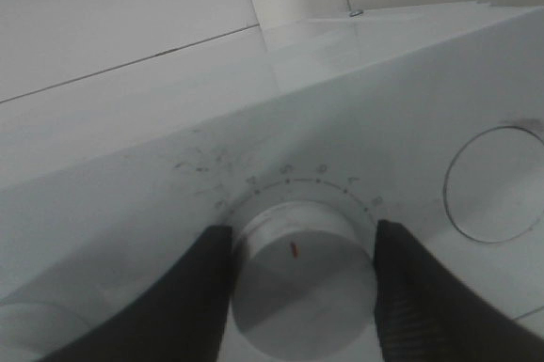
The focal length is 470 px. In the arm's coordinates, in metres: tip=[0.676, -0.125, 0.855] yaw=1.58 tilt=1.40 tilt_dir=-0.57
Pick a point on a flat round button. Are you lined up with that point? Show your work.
Flat round button: at (498, 185)
Spot straight below the gripper: (302, 259)
Error right in the picture ~ -0.002 m
Error up in the picture ~ -0.009 m, ignoring height (the point only appears above the landing spot because of the viewpoint)
Picture right, in the arm's axes = (cos(yaw), sin(yaw)) = (cos(1.58), sin(1.58)) = (-0.009, 1.000)
Picture up, in the arm's axes = (-sin(yaw), cos(yaw)) = (-1.000, -0.009)
Move = error right * picture right + error up * picture up = -0.002 * (-0.009, 1.000) + (-0.009) * (-1.000, -0.009) = (0.009, -0.002) m
Target = tip + move = (0.676, -0.125) + (0.009, -0.002) = (0.685, -0.127) m
Length of the move = sqrt(0.009**2 + (-0.002)**2) = 0.009 m
Lined up (within 0.02 m)? 0.009 < 0.02, so yes
